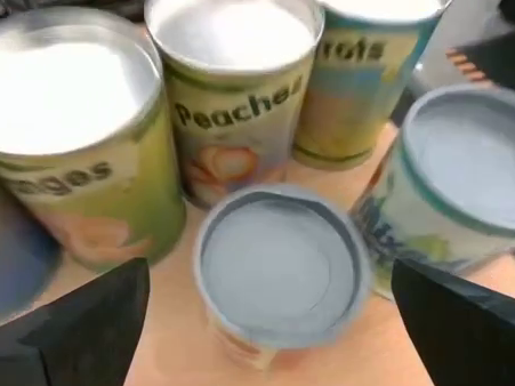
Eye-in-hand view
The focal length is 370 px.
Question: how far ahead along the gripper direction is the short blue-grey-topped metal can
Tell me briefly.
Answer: About 2.3cm, forward only.

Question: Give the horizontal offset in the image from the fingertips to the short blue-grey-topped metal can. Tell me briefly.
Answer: Roughly 0.3cm to the right.

